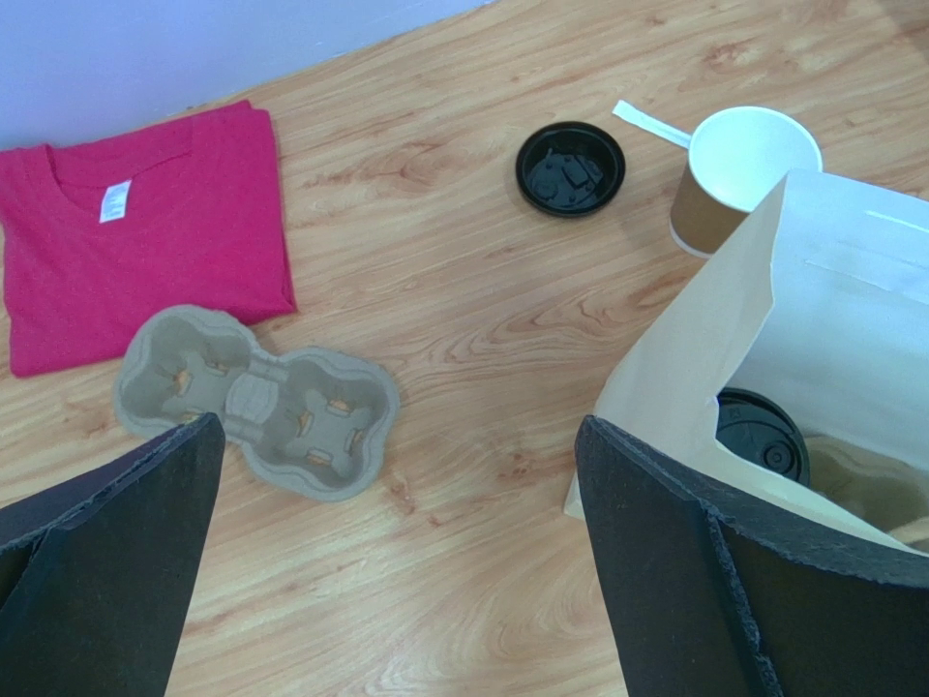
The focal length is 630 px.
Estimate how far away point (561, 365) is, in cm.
49.4
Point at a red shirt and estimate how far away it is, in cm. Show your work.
Location: (193, 248)
Edges: (4, 266), (281, 209)
Size in the image = sqrt((281 - 4)^2 + (266 - 209)^2) = 283 px
Actual size: about 24.8 cm
Depth = focal length * actual size / size in the image = 630 * 24.8 / 283 = 55.2 cm
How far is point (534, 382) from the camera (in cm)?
49.2
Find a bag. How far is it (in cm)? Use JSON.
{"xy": [842, 313], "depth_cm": 29.5}
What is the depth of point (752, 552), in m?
0.075
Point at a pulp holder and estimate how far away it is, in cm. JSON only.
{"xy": [309, 403], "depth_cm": 49.6}
